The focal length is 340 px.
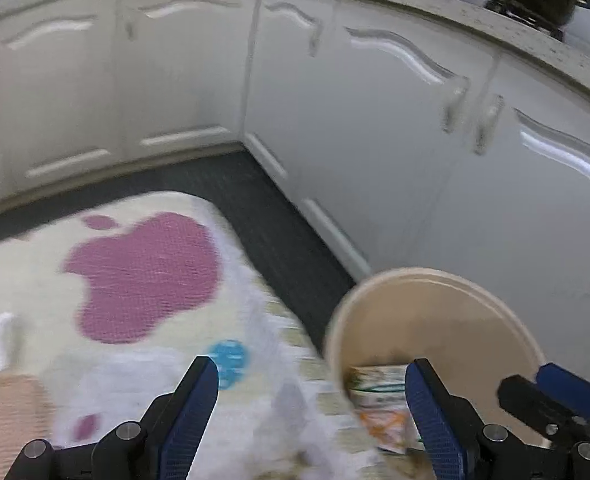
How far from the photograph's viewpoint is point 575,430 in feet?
0.28

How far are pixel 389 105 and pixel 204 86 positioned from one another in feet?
2.49

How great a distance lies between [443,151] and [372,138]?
0.19 m

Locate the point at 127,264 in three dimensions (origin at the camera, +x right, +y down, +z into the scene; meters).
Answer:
(-0.128, 0.016, 0.240)

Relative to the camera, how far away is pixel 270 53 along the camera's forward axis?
996 millimetres

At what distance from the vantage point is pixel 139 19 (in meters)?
0.84

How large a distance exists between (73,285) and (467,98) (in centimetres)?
57.5

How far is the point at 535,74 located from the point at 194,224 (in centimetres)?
48.3

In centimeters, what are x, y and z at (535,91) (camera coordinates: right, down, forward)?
(33.3, -22.4, 36.9)

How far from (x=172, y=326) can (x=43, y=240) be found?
0.15 m

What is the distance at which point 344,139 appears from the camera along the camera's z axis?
792mm

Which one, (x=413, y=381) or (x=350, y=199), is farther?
(x=350, y=199)

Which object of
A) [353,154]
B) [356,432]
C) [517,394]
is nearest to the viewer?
[517,394]

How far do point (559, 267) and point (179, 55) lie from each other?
1177mm

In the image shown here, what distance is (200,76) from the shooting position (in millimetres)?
1088

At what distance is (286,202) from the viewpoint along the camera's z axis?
115.7 centimetres

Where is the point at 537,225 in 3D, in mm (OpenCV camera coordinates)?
(356, -32, 419)

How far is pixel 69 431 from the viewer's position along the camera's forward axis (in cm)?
14.2

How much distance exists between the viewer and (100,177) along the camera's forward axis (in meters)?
1.13

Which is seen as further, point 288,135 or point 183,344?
point 288,135

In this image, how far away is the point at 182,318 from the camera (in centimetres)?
21.4

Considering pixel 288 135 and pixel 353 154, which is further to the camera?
pixel 288 135

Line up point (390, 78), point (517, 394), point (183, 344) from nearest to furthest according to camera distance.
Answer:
point (517, 394)
point (183, 344)
point (390, 78)
